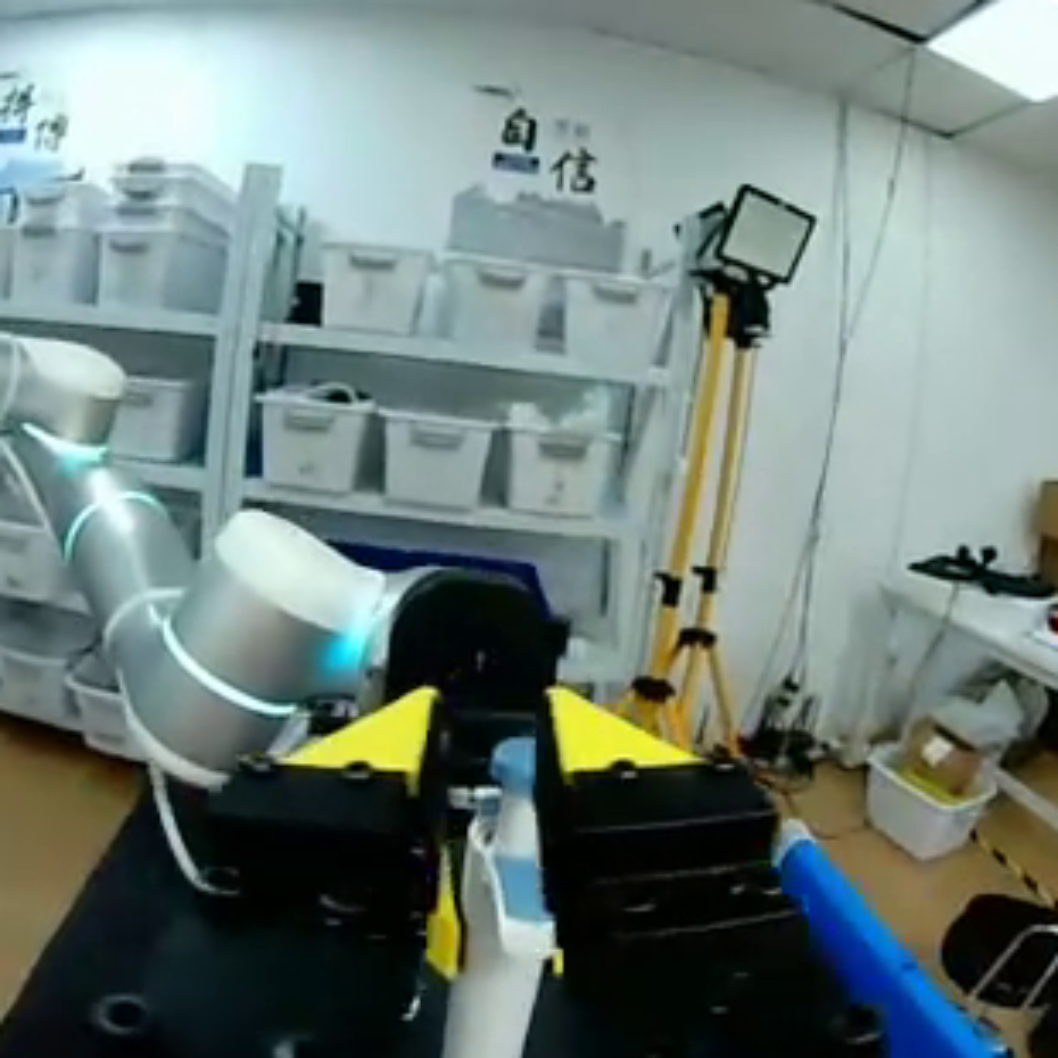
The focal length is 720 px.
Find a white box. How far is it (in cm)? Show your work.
Position in the image: (431, 455)
Edges: (385, 454), (484, 466)
Span in pixels = sqrt((484 - 385)^2 + (466 - 454)^2) = 100 px
Real span ≈ 24.8 cm
Distance from the camera = focal length * real span / span in pixels = 720 * 24.8 / 100 = 178.6 cm
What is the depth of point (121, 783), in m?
1.749
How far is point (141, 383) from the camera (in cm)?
181.5
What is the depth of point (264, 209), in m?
1.789
